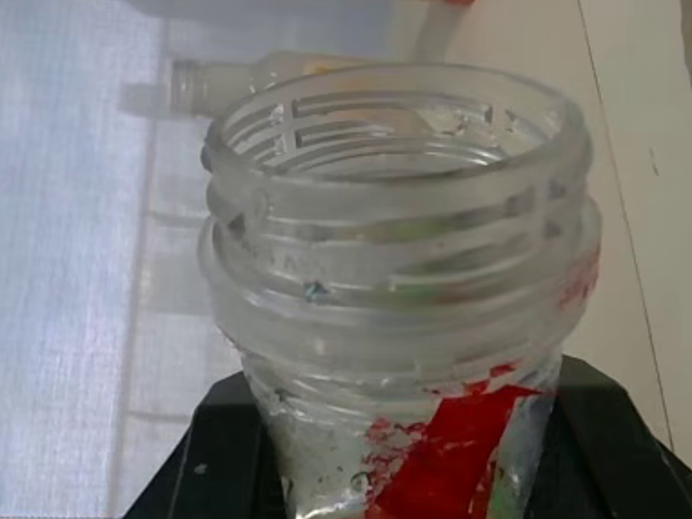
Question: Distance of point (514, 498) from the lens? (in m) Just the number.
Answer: 0.074

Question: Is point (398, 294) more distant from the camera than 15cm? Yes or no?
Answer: No.

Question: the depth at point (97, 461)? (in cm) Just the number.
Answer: 72.1

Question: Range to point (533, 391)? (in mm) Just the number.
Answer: 69

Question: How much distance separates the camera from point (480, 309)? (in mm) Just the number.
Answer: 63

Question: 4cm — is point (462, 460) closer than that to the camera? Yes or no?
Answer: No.

